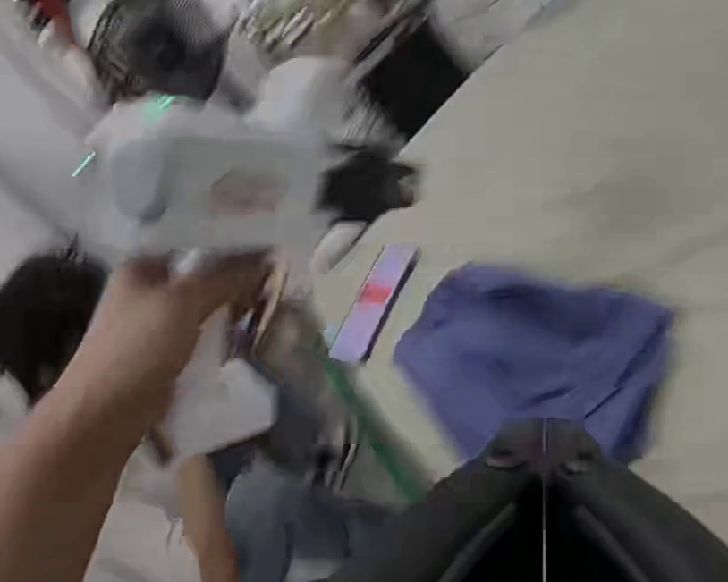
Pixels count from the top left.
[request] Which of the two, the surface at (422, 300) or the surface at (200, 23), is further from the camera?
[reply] the surface at (200, 23)
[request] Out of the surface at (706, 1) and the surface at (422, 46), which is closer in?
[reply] the surface at (706, 1)
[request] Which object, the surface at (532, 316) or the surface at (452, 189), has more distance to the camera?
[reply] the surface at (452, 189)
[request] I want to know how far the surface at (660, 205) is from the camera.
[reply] 43.5 cm
